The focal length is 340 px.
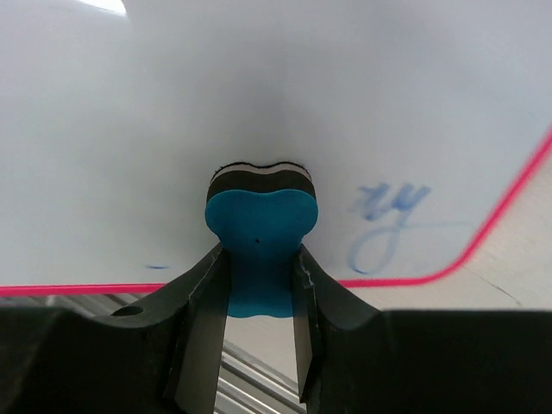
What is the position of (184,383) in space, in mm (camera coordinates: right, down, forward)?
(-19, 36, 70)

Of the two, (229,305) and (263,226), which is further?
(229,305)

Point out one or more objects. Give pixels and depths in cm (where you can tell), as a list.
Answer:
- blue eraser [260,237]: 12.5 cm
- board [259,103]

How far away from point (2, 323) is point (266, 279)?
10.7 centimetres

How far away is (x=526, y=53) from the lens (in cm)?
14.8

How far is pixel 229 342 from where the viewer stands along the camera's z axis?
27.6cm

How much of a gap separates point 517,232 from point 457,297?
52mm

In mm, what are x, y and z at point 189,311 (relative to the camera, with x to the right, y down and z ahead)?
(-20, 23, 76)

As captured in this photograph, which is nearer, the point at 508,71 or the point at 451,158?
the point at 508,71

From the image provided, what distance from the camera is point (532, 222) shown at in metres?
0.176

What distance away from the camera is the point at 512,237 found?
18.2 cm

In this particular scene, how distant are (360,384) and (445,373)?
12mm

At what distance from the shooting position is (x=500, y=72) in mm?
153

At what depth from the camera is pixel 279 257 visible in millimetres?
130

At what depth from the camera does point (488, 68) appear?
154 millimetres

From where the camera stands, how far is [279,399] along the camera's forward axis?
0.291m

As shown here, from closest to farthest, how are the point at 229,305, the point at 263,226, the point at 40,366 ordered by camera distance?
the point at 40,366 → the point at 263,226 → the point at 229,305

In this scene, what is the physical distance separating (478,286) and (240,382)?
0.682ft
